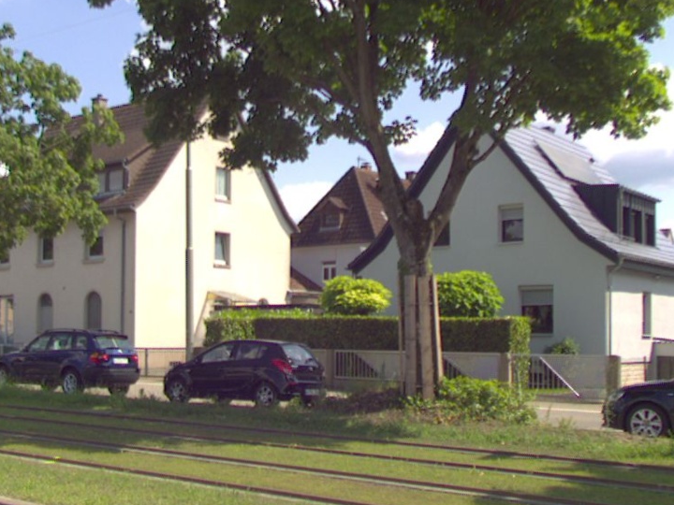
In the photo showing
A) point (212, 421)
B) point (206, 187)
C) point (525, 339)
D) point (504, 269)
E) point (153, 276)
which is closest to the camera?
point (212, 421)

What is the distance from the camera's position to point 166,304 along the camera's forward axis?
39.0 metres

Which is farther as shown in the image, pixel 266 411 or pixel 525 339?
pixel 525 339

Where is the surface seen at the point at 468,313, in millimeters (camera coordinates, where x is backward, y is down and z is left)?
(-27055, 1698, -3683)

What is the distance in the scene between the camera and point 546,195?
99.0ft

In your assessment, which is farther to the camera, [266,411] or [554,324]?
[554,324]

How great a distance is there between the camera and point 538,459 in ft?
39.6

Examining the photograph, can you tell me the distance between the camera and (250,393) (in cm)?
1945

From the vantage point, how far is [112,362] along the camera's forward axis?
73.3 feet

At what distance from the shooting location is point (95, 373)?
22.0 m

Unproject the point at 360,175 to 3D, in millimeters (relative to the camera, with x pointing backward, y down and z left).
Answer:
(-55130, -4362, -1284)

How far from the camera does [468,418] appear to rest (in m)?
14.2

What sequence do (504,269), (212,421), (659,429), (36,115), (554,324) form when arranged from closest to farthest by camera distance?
(659,429), (212,421), (36,115), (504,269), (554,324)

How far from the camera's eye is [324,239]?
5237 cm

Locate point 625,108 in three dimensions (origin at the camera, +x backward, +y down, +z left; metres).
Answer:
(-15.24, -2.15, -4.44)

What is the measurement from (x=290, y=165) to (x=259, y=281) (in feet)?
77.2

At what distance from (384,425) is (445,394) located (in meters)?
2.09

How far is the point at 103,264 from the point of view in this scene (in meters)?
38.8

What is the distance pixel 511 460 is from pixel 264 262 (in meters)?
33.3

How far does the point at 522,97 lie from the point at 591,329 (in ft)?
45.6

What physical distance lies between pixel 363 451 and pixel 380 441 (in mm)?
851

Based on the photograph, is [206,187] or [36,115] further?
[206,187]

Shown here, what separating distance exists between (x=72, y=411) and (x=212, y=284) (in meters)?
22.8
